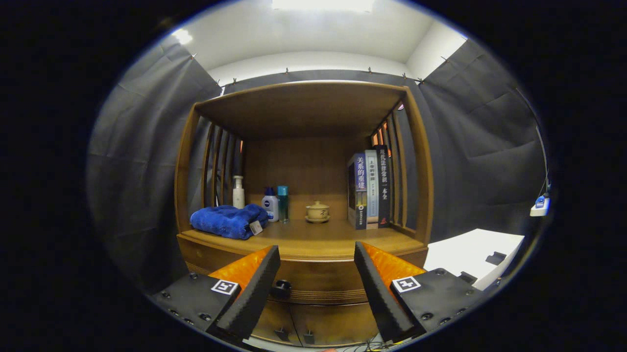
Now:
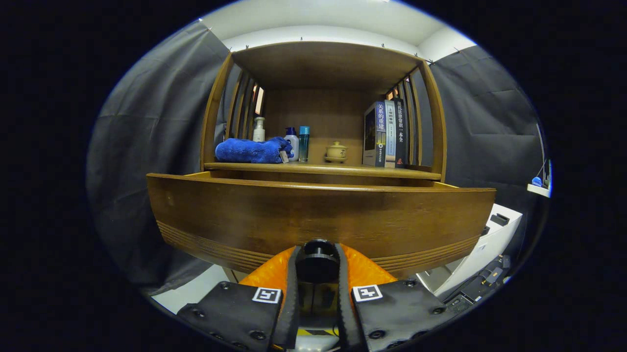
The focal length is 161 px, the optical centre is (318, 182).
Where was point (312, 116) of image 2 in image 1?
[293, 169]
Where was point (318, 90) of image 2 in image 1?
[298, 139]
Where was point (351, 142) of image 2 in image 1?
[335, 197]
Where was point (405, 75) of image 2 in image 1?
[388, 113]
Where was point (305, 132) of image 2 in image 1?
[284, 193]
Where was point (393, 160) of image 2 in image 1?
[375, 221]
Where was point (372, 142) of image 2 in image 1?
[353, 201]
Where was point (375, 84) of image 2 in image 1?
[358, 126]
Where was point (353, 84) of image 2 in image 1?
[334, 130]
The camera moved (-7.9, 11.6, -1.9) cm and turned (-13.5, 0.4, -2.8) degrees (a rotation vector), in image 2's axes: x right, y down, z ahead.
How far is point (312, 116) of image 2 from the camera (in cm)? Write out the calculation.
In image 1: (293, 169)
Lens distortion: too large to triangulate
Depth ≈ 66.3 cm
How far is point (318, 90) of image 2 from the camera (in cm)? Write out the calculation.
In image 1: (298, 139)
Lens distortion: too large to triangulate
Depth ≈ 63.8 cm
